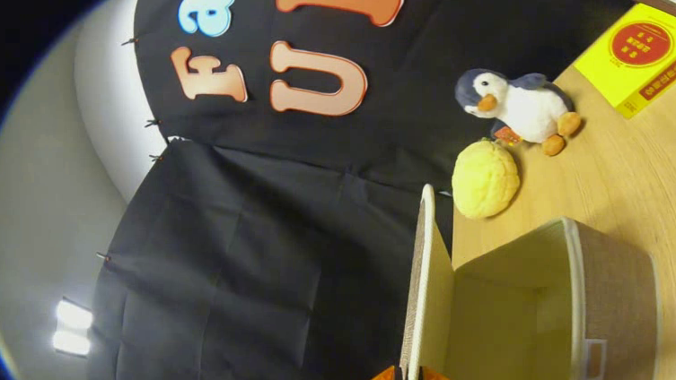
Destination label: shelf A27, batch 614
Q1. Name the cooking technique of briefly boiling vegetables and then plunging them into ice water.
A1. Blanching

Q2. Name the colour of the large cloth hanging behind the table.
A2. Black

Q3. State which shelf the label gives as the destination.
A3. The label gives shelf A27 as the destination.

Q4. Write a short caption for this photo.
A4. A plush penguin and a round plush toy sit beside an open fabric box on a wooden table.

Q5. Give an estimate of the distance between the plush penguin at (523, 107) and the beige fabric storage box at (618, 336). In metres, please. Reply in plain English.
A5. About 0.42 m, straight-line.

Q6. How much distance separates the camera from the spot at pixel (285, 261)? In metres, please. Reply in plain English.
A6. Looks like 1.04 m.

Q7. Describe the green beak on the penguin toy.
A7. The penguin toy's beak is orange, not green.

